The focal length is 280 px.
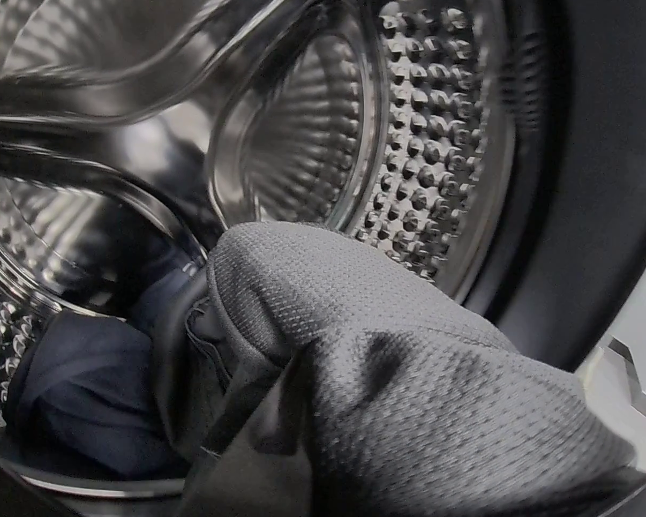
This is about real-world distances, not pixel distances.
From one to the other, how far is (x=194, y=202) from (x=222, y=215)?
32 mm

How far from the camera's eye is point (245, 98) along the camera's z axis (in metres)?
0.224

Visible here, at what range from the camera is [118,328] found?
170mm

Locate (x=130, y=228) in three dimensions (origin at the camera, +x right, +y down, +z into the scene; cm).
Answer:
(-20.1, -2.4, 25.6)

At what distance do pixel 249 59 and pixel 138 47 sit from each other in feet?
0.322

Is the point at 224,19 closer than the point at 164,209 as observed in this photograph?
Yes

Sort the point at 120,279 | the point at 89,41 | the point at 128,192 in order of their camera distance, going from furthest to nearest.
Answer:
the point at 120,279, the point at 128,192, the point at 89,41

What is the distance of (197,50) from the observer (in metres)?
0.179

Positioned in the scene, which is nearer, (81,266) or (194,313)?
(194,313)

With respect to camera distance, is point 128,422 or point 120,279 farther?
point 120,279

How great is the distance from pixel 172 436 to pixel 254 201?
226 millimetres

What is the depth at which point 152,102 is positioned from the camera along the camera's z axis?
18.8cm

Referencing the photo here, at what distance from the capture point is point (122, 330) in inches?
6.70

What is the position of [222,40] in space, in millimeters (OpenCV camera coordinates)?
(-89, -183, 183)

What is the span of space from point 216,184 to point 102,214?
123mm

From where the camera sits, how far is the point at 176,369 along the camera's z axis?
16.7 cm

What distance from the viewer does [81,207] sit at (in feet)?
0.713

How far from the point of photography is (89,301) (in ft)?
0.950

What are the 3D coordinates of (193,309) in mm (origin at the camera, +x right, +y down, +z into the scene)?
(-92, 39, 191)

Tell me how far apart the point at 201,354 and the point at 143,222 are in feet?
0.524

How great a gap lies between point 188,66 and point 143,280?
0.248 m

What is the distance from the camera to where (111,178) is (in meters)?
0.211

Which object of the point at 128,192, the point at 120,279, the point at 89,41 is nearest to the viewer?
the point at 89,41
